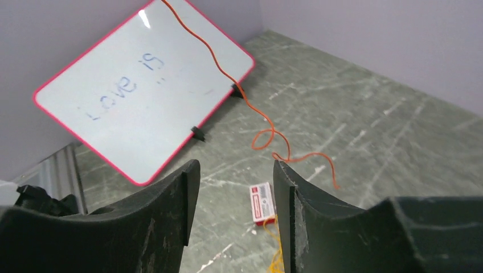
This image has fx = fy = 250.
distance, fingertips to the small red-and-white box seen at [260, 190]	31 centimeters.
